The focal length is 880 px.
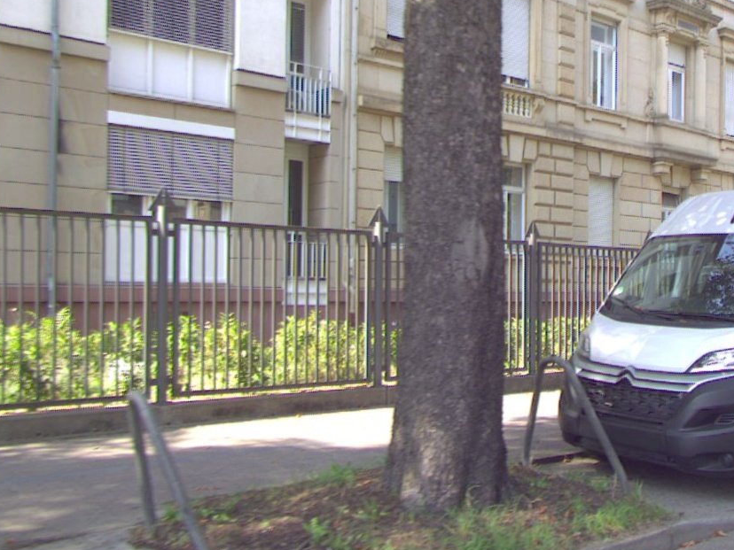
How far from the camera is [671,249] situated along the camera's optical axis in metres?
7.53

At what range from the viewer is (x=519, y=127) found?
19.2 meters

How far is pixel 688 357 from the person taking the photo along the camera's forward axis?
20.4 feet

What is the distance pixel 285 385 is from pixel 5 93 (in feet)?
22.9

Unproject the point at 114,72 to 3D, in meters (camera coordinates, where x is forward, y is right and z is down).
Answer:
(14.77, -3.94, -3.11)

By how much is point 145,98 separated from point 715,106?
16.3m

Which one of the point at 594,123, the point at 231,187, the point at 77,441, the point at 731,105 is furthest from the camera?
the point at 731,105

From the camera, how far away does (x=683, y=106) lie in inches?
923

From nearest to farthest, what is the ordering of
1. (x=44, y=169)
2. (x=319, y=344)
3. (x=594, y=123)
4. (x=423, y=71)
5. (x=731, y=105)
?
(x=423, y=71) < (x=319, y=344) < (x=44, y=169) < (x=594, y=123) < (x=731, y=105)

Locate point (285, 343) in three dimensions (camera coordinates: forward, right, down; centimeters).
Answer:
(1016, -88, 74)

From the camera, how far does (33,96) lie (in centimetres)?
1388

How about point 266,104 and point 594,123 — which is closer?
point 266,104

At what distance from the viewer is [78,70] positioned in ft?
46.8

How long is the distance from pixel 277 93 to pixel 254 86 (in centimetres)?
43

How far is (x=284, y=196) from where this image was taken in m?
17.1

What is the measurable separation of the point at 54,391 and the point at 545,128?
532 inches

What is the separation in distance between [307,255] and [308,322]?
2.63ft

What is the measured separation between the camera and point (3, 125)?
13686 millimetres

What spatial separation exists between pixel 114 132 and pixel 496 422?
28.2 ft

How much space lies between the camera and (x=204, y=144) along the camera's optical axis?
50.7 ft

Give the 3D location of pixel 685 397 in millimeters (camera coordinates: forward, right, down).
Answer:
(6091, 2296, 853)

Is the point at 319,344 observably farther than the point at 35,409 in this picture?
Yes

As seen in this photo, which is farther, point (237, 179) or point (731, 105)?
point (731, 105)
